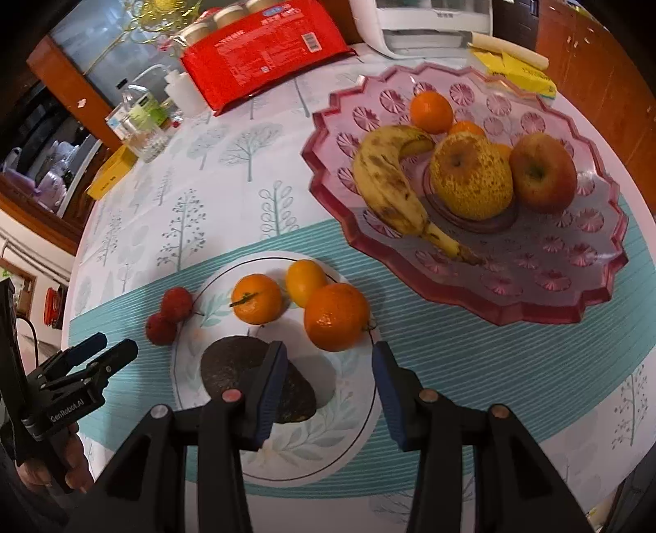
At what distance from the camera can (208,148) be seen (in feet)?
1.062

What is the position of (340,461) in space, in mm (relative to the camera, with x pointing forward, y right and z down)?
(149, 9, 131)

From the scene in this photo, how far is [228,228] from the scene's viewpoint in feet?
0.806

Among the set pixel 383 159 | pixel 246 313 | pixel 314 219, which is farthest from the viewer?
pixel 314 219

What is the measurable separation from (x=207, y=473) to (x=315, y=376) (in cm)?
13.6

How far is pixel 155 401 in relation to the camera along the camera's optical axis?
0.200 metres

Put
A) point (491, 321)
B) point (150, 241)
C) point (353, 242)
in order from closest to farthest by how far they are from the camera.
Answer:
1. point (491, 321)
2. point (353, 242)
3. point (150, 241)

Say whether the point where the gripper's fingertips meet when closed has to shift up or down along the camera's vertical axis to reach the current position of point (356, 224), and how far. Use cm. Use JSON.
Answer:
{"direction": "up", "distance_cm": 6.7}

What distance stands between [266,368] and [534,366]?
0.188 meters

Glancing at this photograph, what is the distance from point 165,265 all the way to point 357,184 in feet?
0.796

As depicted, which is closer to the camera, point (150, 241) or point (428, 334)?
point (428, 334)

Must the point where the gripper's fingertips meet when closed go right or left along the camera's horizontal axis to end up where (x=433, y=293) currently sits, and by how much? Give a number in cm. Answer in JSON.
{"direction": "right", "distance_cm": 4.6}

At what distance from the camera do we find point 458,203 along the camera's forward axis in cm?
15.7

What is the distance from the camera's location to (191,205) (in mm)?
280

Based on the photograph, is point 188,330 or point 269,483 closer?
point 269,483

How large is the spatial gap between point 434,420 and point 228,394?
0.068 m

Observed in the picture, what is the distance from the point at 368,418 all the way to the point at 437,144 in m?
0.245

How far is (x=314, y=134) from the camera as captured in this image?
0.548 feet

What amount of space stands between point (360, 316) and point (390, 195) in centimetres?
7.3

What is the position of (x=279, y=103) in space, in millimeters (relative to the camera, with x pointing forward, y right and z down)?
(321, -80, -285)

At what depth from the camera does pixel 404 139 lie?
0.171 metres

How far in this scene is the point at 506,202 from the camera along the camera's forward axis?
142 millimetres

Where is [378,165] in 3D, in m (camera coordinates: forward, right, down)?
(0.144, 0.031, -0.074)

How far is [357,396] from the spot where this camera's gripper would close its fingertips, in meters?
0.060

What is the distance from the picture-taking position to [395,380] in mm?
83

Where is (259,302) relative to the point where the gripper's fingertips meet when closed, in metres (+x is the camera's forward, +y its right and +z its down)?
(0.044, -0.050, -0.022)

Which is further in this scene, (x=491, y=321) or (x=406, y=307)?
(x=406, y=307)
